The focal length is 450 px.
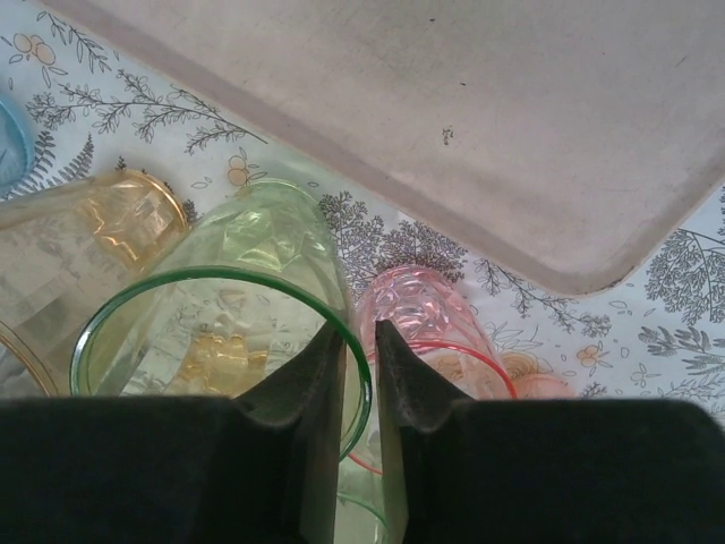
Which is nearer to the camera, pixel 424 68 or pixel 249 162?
pixel 424 68

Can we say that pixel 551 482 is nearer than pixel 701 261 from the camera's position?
Yes

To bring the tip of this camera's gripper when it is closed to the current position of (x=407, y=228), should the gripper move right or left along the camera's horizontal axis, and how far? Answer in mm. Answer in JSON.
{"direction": "right", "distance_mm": 26}

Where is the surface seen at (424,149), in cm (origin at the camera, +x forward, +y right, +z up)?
(22.7, 3.0, 6.2)

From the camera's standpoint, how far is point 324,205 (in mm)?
246

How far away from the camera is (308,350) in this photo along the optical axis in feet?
0.360

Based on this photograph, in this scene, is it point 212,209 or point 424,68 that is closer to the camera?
point 424,68

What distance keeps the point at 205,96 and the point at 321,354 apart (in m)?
0.166

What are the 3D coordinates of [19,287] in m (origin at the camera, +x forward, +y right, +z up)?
(0.134, -0.105, -0.005)

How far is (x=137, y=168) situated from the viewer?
0.239m

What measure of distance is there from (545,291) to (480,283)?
0.039 metres

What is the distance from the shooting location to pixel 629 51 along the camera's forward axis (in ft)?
0.668

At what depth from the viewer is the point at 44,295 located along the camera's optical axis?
0.141 m

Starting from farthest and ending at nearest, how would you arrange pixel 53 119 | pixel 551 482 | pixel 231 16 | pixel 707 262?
1. pixel 707 262
2. pixel 53 119
3. pixel 231 16
4. pixel 551 482

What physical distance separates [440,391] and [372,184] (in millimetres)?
168

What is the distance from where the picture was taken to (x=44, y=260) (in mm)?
151

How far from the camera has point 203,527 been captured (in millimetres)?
32

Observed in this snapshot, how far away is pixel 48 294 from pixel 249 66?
134mm

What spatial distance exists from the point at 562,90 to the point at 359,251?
13.2 cm

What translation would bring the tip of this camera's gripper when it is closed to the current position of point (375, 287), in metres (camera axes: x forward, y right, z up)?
(0.109, 0.008, 0.009)

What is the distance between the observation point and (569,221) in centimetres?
24.3

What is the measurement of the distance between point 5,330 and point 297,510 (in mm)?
108

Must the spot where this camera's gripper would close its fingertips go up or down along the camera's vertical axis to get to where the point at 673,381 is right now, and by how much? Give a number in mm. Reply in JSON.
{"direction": "down", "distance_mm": 56}

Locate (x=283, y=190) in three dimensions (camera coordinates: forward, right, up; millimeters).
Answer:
(239, -43, 42)

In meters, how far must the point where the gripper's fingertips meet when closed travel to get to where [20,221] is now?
0.124

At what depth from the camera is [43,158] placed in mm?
238

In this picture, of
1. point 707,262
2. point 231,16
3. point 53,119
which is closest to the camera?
point 231,16
